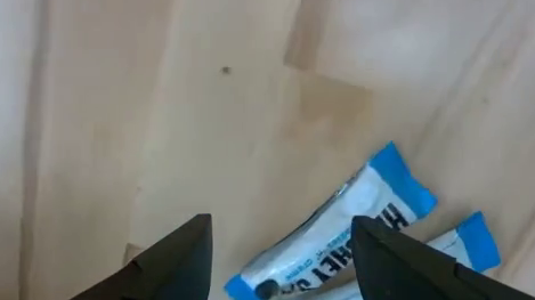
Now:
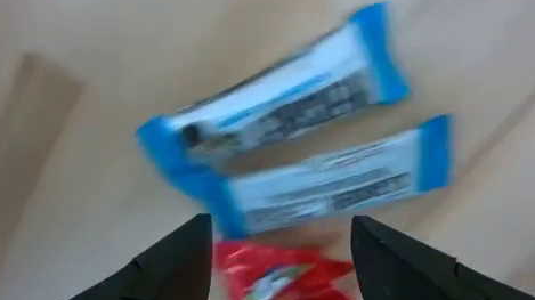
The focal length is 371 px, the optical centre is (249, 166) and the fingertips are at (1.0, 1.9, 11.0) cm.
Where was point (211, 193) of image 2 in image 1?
out of view
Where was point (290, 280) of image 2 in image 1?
out of view
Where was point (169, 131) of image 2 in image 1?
[249, 290]
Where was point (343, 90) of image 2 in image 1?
[385, 219]
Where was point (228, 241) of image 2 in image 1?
out of view
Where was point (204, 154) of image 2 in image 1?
[282, 299]
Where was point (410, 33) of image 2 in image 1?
[418, 158]
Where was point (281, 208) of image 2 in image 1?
out of view
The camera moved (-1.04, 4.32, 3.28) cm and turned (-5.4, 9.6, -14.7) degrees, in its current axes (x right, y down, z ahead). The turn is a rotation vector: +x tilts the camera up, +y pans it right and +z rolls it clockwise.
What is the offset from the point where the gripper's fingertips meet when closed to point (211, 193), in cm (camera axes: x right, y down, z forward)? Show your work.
In image 1: out of view, so can't triangulate
Depth by eye: about 13.7 cm
Right of the camera = (x - centre x) * depth / focal length = (211 - 249) * 13.7 / 371 = -1.4 cm
Down from the camera = (y - centre y) * depth / focal length = (193 - 166) * 13.7 / 371 = 1.0 cm
Offset = (right, down, depth) - fingertips = (-1.4, 1.0, 13.7) - (1.0, 1.9, 11.0) = (-2.4, -0.9, 2.7) cm
Would closing now pinch that exact spot? no
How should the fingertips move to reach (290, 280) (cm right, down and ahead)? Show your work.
In image 1: out of view, so can't triangulate
Depth by eye: about 14.7 cm
Right of the camera = (x - centre x) * depth / focal length = (290 - 249) * 14.7 / 371 = 1.6 cm
Down from the camera = (y - centre y) * depth / focal length = (280 - 166) * 14.7 / 371 = 4.5 cm
Offset = (right, down, depth) - fingertips = (1.6, 4.5, 14.7) - (1.0, 1.9, 11.0) = (0.6, 2.6, 3.7) cm
Would closing now pinch that exact spot? no
